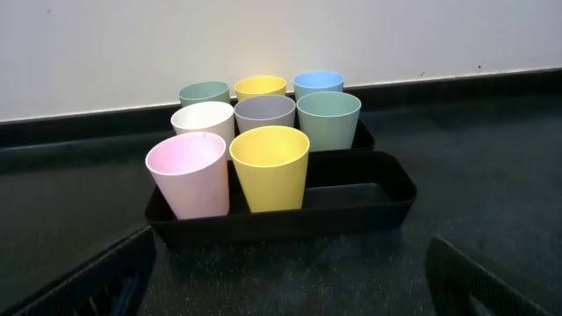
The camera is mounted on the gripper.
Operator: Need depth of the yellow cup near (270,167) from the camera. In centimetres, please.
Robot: 24.2 cm
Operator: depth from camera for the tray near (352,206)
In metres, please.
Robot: 0.258 m
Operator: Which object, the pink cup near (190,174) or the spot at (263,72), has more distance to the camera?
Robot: The spot at (263,72)
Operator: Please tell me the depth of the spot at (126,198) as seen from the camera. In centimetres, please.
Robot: 35.7 cm
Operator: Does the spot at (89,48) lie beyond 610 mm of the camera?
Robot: No
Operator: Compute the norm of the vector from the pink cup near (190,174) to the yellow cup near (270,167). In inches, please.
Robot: 2.8 in
